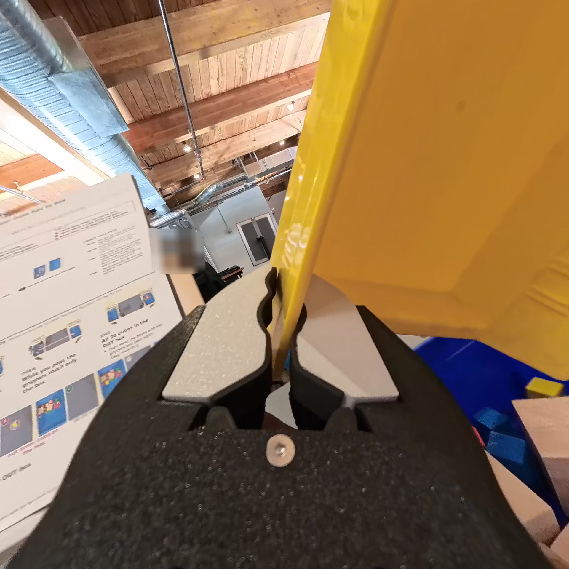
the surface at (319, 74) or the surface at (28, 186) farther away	the surface at (28, 186)
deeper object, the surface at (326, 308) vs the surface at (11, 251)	the surface at (11, 251)
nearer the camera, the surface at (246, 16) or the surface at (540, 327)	the surface at (540, 327)
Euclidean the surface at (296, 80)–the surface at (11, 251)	486.1cm
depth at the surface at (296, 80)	389.0cm
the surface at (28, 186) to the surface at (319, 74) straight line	479.0cm
